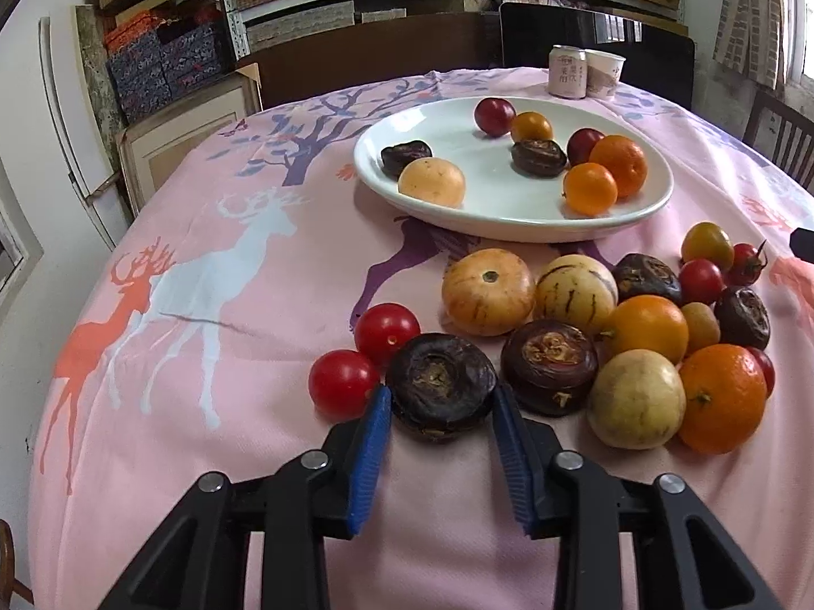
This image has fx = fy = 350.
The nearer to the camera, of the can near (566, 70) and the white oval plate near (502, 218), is the white oval plate.
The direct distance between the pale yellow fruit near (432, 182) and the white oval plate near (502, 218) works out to 54 millimetres.
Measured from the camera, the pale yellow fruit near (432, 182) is 198 millimetres away.
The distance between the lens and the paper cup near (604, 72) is 430 millimetres.
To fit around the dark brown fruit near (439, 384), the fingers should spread 37 millimetres.
